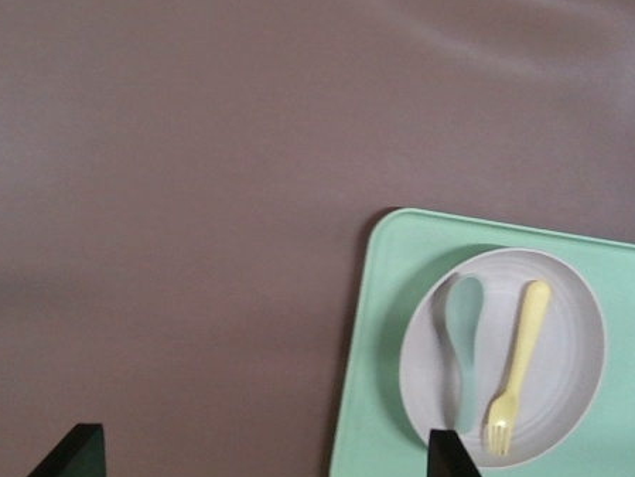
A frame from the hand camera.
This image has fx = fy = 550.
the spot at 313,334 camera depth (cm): 45.4
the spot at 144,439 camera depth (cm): 42.7
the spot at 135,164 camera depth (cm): 40.8
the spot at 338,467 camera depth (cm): 46.4
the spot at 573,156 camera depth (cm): 49.7
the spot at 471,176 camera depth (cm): 47.5
